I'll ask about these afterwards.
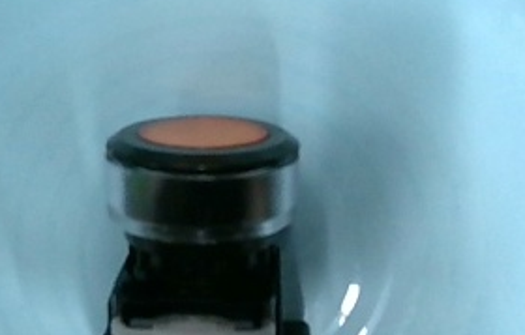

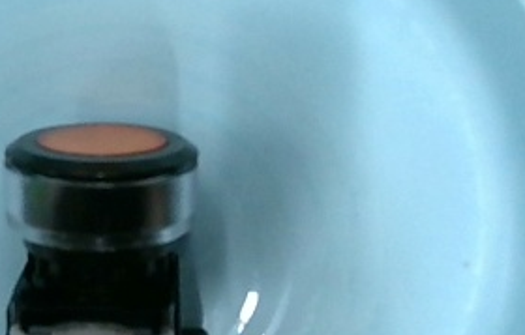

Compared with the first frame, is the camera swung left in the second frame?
No
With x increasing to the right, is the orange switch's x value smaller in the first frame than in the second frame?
No
